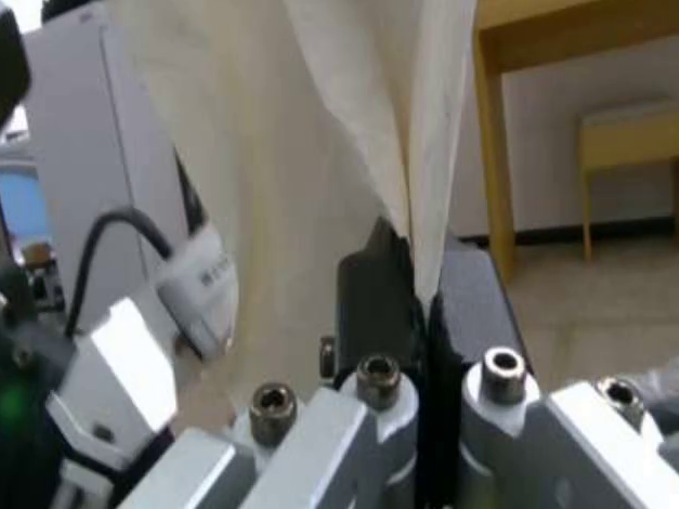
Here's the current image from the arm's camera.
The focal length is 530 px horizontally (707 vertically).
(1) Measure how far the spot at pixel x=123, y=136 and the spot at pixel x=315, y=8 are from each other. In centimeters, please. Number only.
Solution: 204.8
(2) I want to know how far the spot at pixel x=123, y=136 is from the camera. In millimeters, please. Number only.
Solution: 1985
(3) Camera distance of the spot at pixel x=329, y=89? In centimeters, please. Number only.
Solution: 12.0
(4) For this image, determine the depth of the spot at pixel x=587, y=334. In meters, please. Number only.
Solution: 1.414
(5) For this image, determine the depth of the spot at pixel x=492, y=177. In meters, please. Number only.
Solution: 1.767
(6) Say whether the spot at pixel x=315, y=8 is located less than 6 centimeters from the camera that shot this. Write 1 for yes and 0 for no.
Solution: 0
